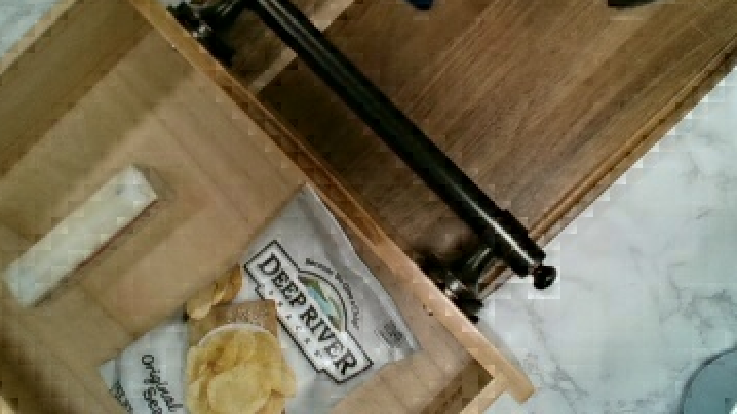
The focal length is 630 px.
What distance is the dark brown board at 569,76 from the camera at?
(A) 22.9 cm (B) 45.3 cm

B

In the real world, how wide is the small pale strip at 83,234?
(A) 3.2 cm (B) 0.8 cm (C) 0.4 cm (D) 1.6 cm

A

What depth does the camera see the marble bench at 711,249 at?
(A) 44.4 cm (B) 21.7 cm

A

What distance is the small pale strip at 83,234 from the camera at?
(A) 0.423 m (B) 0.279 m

A

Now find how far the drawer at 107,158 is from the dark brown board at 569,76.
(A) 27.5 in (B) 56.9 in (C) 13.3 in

C

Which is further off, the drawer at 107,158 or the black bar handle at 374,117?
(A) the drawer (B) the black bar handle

A

